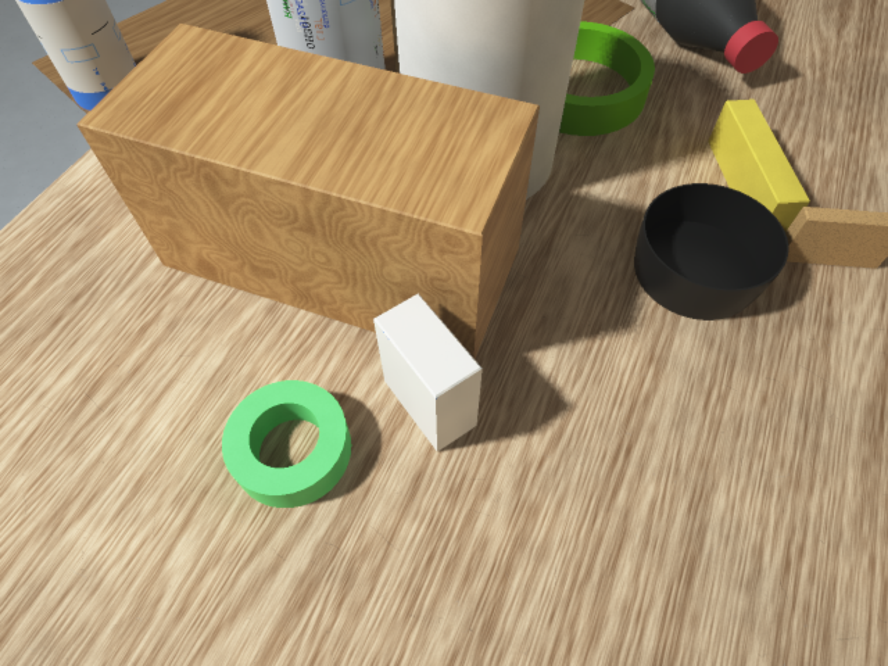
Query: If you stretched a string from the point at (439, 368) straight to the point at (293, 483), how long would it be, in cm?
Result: 8.3
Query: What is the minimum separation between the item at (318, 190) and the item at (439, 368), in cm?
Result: 0.6
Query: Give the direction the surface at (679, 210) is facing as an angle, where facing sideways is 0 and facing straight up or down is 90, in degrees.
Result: 6
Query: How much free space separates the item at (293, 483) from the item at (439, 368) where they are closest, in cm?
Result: 2.8
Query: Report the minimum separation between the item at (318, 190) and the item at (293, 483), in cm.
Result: 4.6
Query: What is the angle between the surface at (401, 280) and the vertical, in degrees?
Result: 0
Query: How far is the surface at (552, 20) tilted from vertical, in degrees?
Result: 0
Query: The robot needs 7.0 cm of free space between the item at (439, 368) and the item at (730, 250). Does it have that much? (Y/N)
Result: Y
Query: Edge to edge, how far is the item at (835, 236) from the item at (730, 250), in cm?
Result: 1.2
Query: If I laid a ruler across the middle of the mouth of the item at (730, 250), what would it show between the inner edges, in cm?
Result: 7.3
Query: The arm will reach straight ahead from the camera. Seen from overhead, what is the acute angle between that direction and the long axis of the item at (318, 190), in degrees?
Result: 69
